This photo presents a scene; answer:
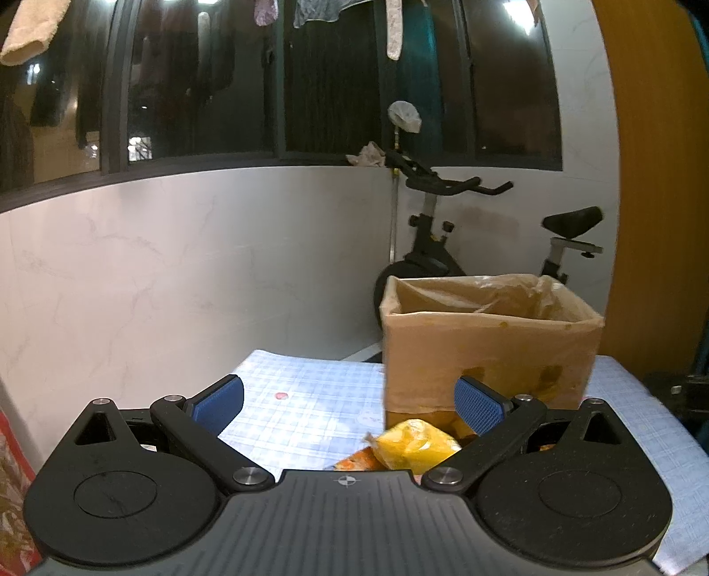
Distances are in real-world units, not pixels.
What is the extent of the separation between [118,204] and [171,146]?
1.113 ft

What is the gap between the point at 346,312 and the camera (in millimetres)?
1616

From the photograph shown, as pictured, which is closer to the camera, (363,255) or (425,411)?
(425,411)

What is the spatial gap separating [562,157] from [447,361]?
1270mm

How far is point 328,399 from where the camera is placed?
0.598m

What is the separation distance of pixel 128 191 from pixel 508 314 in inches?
44.58

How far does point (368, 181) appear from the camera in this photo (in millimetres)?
1590

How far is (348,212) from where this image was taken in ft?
5.003

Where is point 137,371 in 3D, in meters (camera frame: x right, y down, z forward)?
(-0.747, 0.249, 0.948)

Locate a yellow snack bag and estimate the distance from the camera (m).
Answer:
(414, 449), 0.320 m

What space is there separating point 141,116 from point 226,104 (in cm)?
37.4

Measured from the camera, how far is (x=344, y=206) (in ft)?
4.936

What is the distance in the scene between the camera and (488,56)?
1.236 m

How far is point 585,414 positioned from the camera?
0.075 meters

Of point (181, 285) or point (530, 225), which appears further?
point (530, 225)

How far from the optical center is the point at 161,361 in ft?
3.331

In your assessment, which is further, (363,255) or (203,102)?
(363,255)

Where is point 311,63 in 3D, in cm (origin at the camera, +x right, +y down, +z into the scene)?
(-21.6, -122.1, 137.0)
